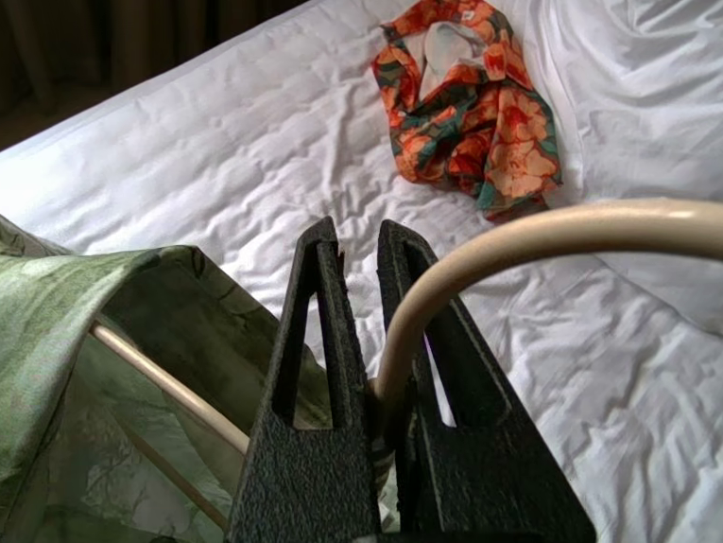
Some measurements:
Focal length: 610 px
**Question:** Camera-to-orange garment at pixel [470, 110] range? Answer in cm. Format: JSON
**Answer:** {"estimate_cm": 89.3}

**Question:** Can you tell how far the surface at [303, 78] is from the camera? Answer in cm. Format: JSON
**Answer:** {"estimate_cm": 100.7}

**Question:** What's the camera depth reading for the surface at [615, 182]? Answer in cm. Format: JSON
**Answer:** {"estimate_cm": 86.3}

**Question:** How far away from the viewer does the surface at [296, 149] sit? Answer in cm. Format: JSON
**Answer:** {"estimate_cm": 93.1}

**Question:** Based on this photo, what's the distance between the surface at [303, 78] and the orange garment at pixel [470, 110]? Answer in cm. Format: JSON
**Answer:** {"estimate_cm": 29.1}

